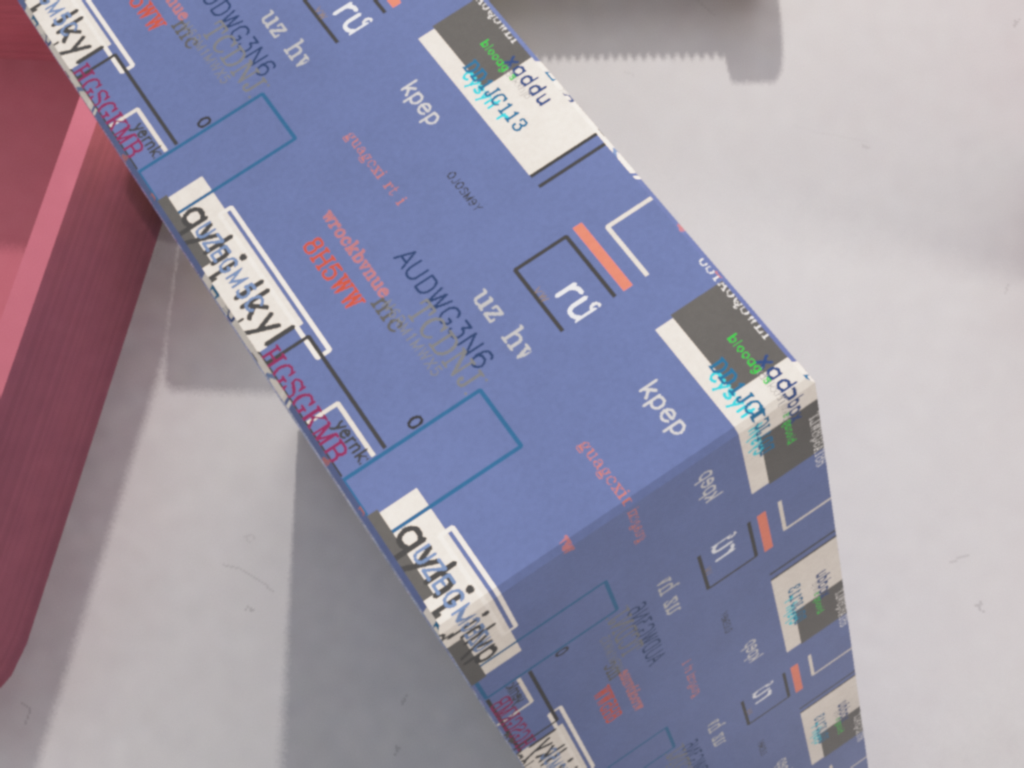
(1) Is the spot at pixel (x=142, y=719) further back in the scene than the spot at pixel (x=701, y=530)? (yes/no)
Solution: yes
(2) Is the spot at pixel (x=73, y=101) further back in the scene than the spot at pixel (x=753, y=549)? (yes/no)
Solution: yes
(3) Is the spot at pixel (x=5, y=157) further back in the scene than the spot at pixel (x=172, y=210)? (yes/no)
Solution: yes
(4) What's the range from the camera to the spot at pixel (x=1, y=202), in centimetres?
Solution: 55.0 centimeters
(5) Report the point-to-point distance between the spot at pixel (x=73, y=101) and the spot at pixel (x=142, y=719). Give it in centimetres.
Solution: 18.8 centimeters
(6) Determine the distance from the spot at pixel (x=753, y=549) to the spot at pixel (x=701, y=530). Give it in centimetres.
Solution: 1.7 centimeters
